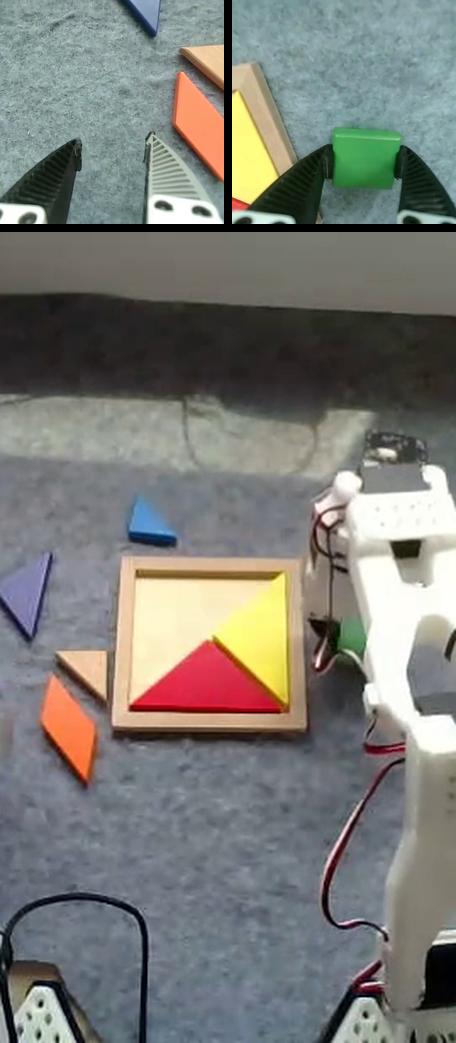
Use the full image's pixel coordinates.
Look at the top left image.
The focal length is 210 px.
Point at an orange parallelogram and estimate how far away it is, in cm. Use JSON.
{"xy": [201, 124], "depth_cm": 13.1}
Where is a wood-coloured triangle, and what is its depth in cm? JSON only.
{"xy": [219, 63], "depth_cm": 13.0}
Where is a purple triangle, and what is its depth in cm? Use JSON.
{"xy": [145, 14], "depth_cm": 13.5}
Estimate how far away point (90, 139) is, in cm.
14.8
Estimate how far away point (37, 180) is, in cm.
9.4
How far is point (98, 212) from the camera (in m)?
0.148
